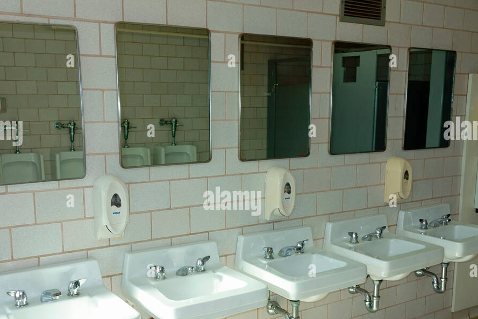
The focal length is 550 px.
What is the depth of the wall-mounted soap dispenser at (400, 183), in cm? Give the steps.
Edges: (399, 157), (397, 201)
Real span: about 28.3 cm
Span in pixels = sqrt((399 - 397)^2 + (201 - 157)^2) = 44 px
Distance = focal length * real span / span in pixels = 550 * 28.3 / 44 = 353.8 cm
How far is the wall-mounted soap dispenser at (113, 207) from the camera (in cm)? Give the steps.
Edges: (109, 174), (113, 238)
Real span: about 27.9 cm
Span in pixels = sqrt((113 - 109)^2 + (238 - 174)^2) = 64 px
Distance = focal length * real span / span in pixels = 550 * 27.9 / 64 = 239.8 cm
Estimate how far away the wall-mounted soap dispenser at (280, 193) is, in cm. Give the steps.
Edges: (280, 166), (279, 220)
Real span: about 28.2 cm
Span in pixels = sqrt((280 - 279)^2 + (220 - 166)^2) = 54 px
Distance = focal length * real span / span in pixels = 550 * 28.2 / 54 = 287.2 cm
